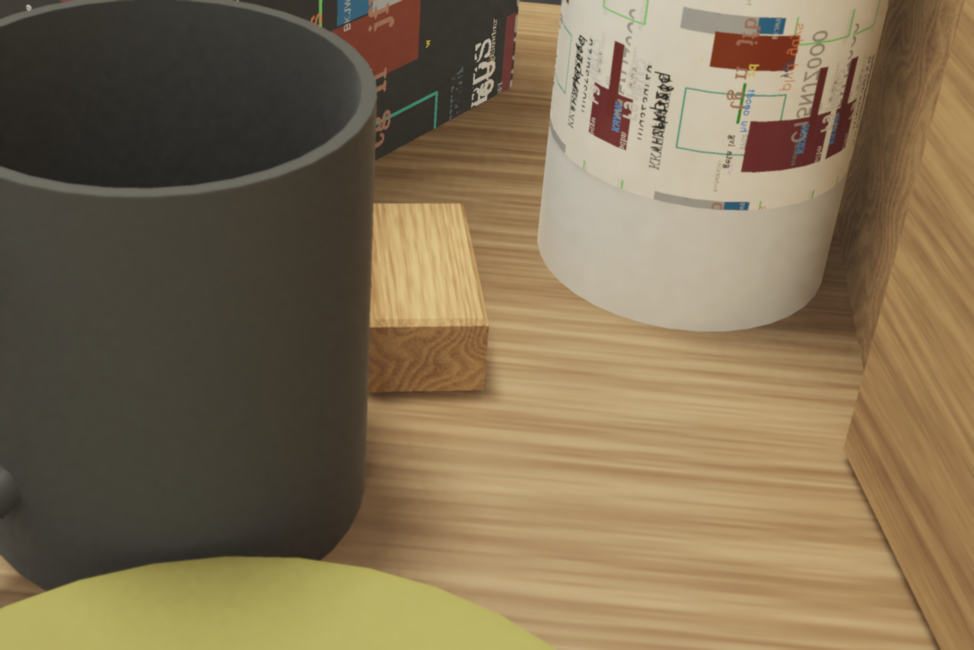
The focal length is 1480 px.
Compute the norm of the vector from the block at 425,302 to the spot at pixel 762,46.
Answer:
approx. 106mm
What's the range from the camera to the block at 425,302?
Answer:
approx. 379mm
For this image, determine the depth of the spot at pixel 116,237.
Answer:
approx. 262mm
